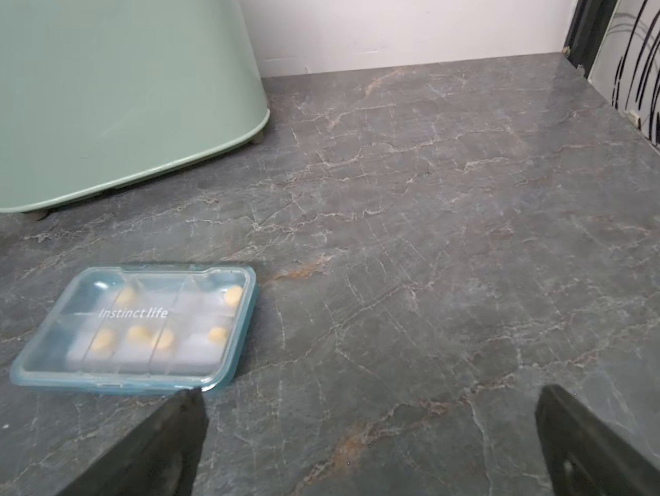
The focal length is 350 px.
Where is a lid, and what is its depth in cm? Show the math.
Pixel: (145, 328)
Endpoints: (40, 327), (246, 330)
Size in the image = sqrt((246 - 40)**2 + (330 - 327)**2) = 206 px
Real size ~ 11.5 cm
Distance = focal length * real size / size in the image = 350 * 11.5 / 206 = 19.5 cm
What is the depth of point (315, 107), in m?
0.37
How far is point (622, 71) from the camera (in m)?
0.39
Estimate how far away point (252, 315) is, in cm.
21.0
